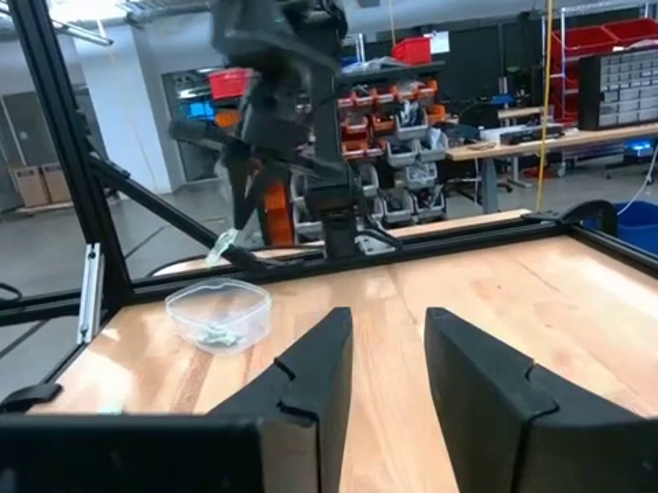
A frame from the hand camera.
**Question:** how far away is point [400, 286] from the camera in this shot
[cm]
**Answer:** ~61.7 centimetres

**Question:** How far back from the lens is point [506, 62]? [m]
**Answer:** ~4.284 metres

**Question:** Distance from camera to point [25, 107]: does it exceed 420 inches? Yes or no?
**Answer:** No

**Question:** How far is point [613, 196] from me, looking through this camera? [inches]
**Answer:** ~129.3 inches

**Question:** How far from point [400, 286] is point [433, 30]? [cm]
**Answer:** ~450.1 centimetres

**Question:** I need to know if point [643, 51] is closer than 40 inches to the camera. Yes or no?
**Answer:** No

